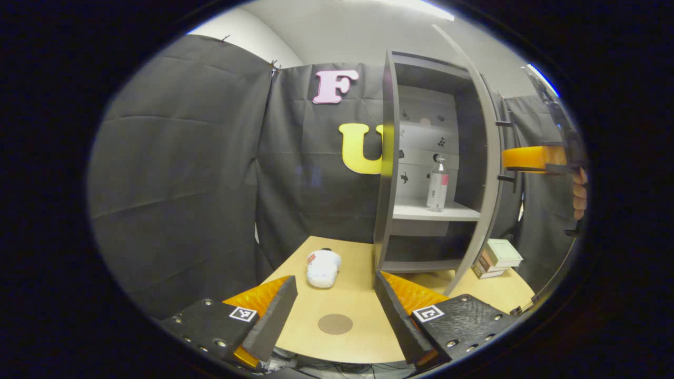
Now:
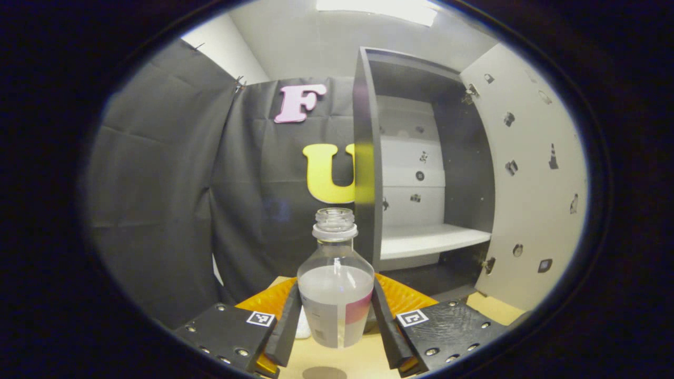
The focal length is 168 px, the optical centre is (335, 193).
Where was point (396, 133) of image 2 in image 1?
[419, 120]
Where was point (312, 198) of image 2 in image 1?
[346, 168]
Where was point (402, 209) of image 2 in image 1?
[420, 184]
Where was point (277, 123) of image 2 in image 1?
[315, 104]
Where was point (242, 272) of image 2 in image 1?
[279, 231]
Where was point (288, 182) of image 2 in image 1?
[326, 154]
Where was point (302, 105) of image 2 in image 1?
[337, 88]
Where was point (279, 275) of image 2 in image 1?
[310, 234]
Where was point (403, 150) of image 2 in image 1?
[424, 135]
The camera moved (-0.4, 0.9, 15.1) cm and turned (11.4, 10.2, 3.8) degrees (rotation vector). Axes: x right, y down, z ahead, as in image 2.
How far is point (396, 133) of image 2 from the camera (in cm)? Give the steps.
In image 1: (419, 120)
Lens distortion: too large to triangulate
Estimated depth ~ 60.9 cm
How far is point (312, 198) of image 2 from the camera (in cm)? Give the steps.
In image 1: (346, 168)
Lens distortion: small
Corrected for the turn = (346, 168) rotated by (-11.4, -10.2, -3.8) degrees = (315, 202)
Parallax in y = 202 - 198 = 4 px, too small to triangulate
Estimated depth ~ 74.4 cm
